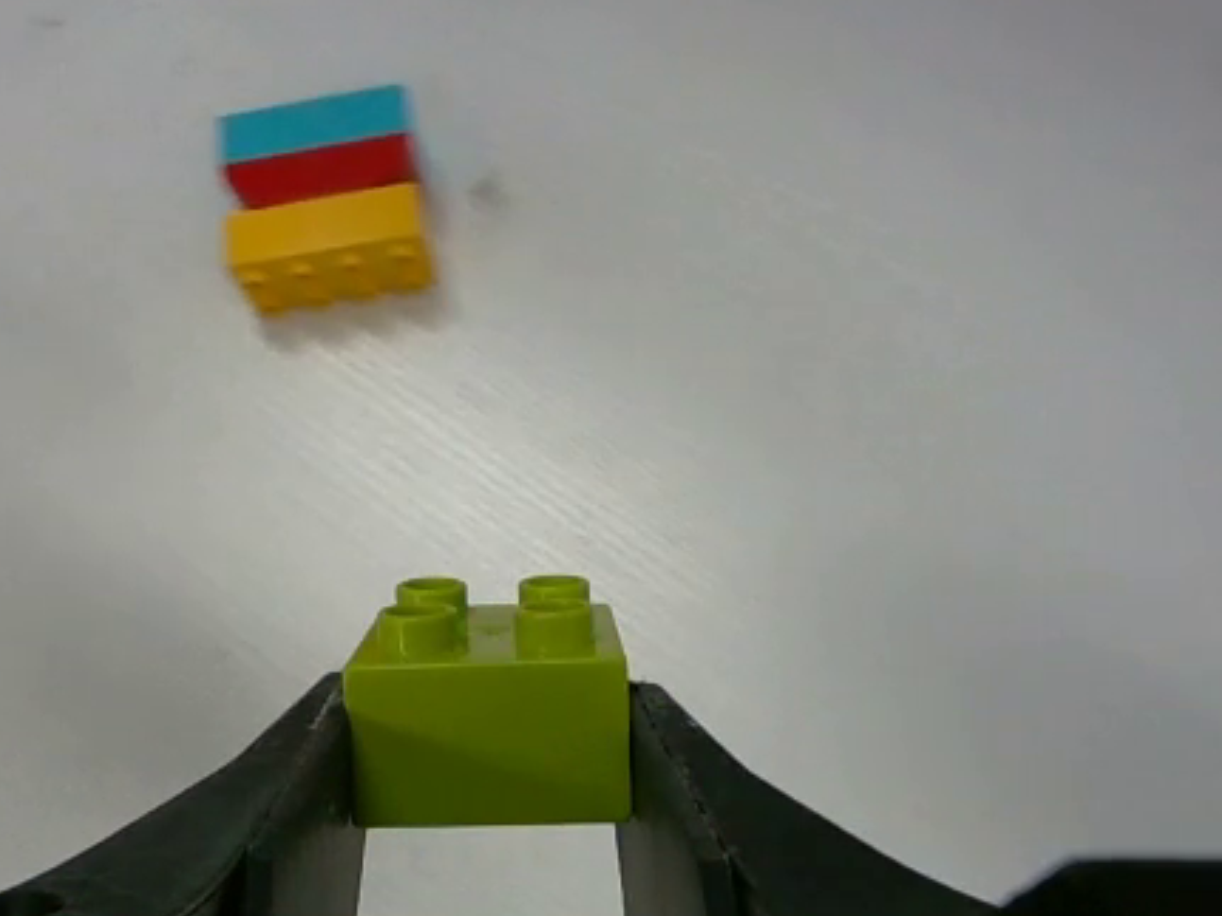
### From where the camera sits, is the yellow lego at x=350, y=245 farther or closer than the lime green lego at x=489, y=713?
Farther.

### Is a finger opening of 1.4cm too small for the yellow lego at x=350, y=245? Answer yes or no.
Yes.

### In the camera image, is the yellow lego at x=350, y=245 up or down from the lime green lego at x=489, y=713?
Up.

